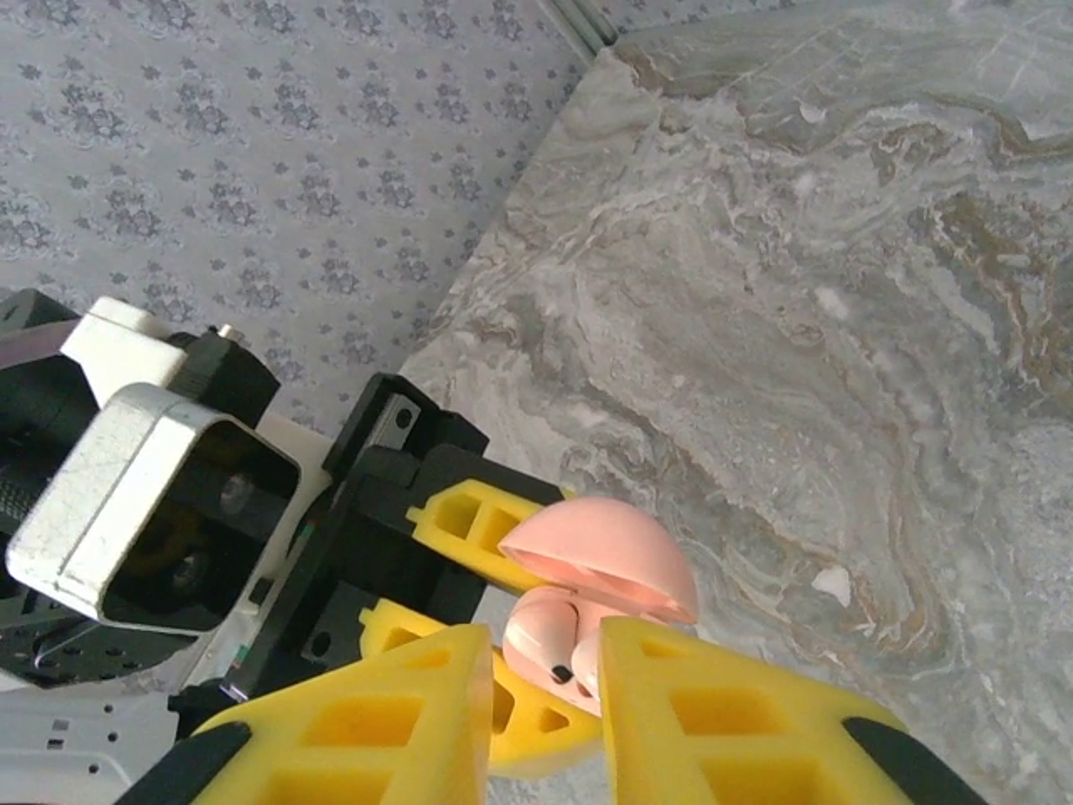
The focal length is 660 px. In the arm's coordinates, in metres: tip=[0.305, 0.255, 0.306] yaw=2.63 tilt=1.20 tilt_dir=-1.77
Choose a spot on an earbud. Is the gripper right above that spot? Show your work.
Earbud: at (542, 629)
Going straight down, the gripper lands at: (967, 801)
Offset right in the picture ≈ -0.026 m
Offset up in the picture ≈ 0.015 m
Picture right, in the arm's axes = (cos(yaw), sin(yaw)) = (cos(2.63), sin(2.63)) = (-0.872, 0.490)
Picture up, in the arm's axes = (-sin(yaw), cos(yaw)) = (-0.490, -0.872)
Move = offset right · picture right + offset up · picture up = -0.026 · (-0.872, 0.490) + 0.015 · (-0.490, -0.872) = (0.015, -0.026) m
New position = tip + move = (0.305, 0.255) + (0.015, -0.026) = (0.320, 0.229) m
Distance to move = √(0.015² + (-0.026)²) = 0.030 m
Lined up (within 0.02 m)? 0.030 ≥ 0.02, so no
